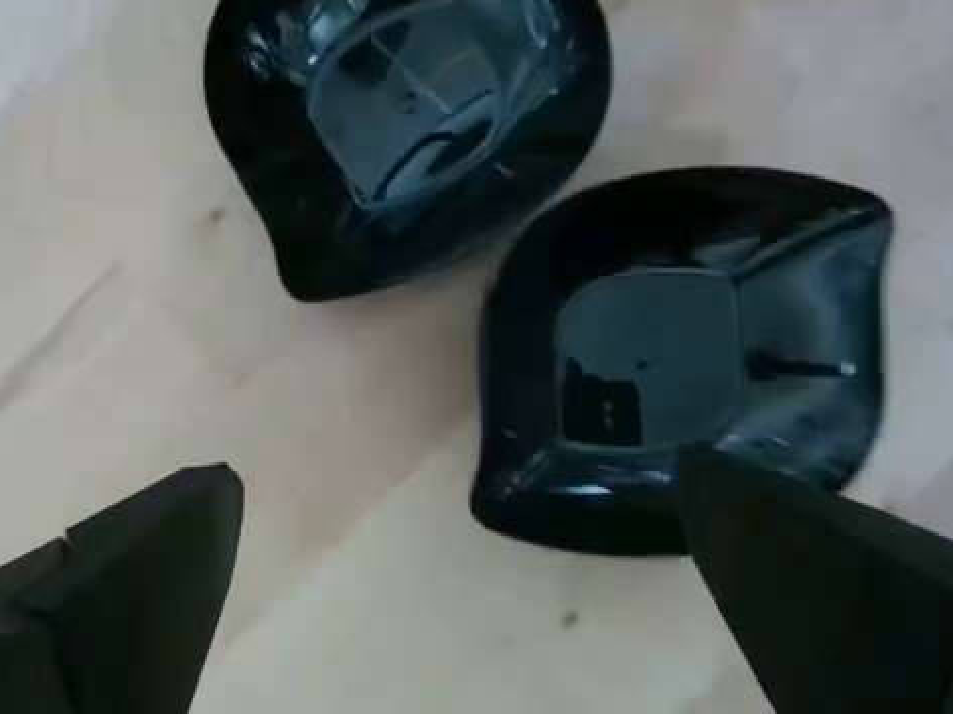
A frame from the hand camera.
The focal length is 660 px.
Question: What left/right and up/down correction puts the glossy black shallow dish at <682, 319> dead ahead of the jaws?
[1] 52 mm right and 15 mm up
[2] 52 mm left and 15 mm up
Answer: 1

